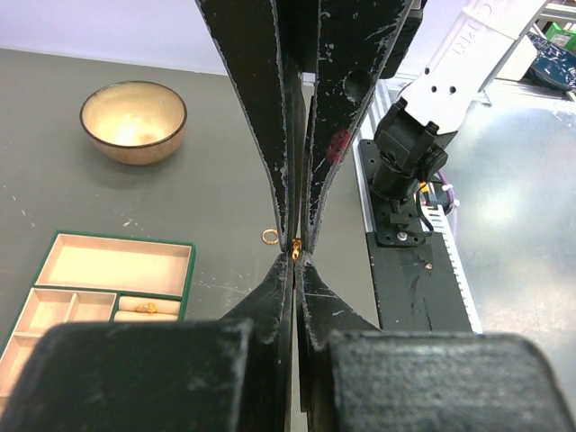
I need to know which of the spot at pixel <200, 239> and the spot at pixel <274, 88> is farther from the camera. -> The spot at pixel <200, 239>
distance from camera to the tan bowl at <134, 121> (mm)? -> 502 millimetres
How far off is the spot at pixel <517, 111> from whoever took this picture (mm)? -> 718 millimetres
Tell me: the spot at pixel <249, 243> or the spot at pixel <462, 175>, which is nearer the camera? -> The spot at pixel <249, 243>
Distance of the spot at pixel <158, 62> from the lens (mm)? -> 648 millimetres
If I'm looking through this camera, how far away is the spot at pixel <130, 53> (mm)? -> 650 millimetres
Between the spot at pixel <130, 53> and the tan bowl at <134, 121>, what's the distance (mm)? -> 236 millimetres
